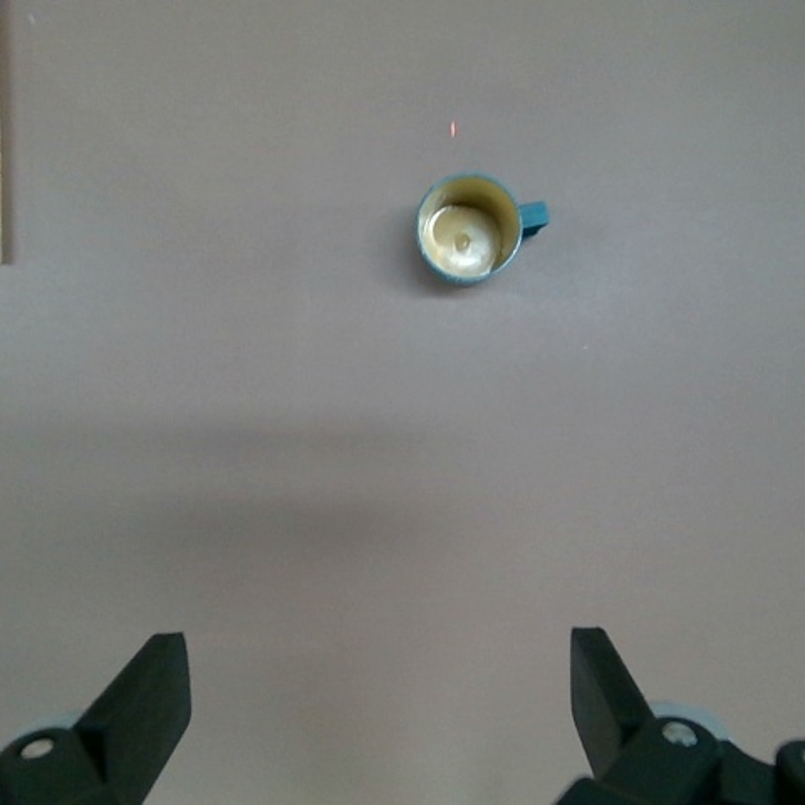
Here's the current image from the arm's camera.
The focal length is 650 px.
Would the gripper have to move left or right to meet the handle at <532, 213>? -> For alignment with the handle at <532, 213>, the direction of travel is right.
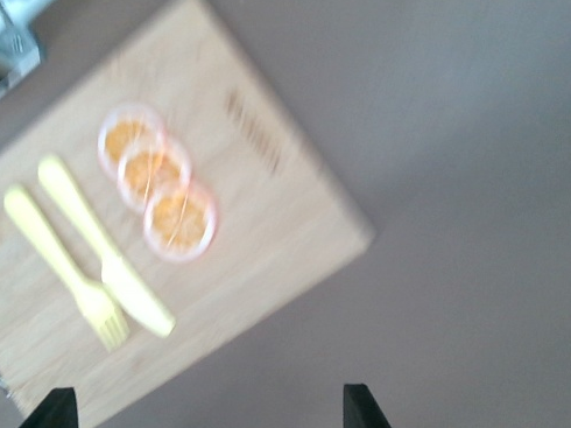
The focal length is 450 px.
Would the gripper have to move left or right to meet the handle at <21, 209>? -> For alignment with the handle at <21, 209>, the direction of travel is left.
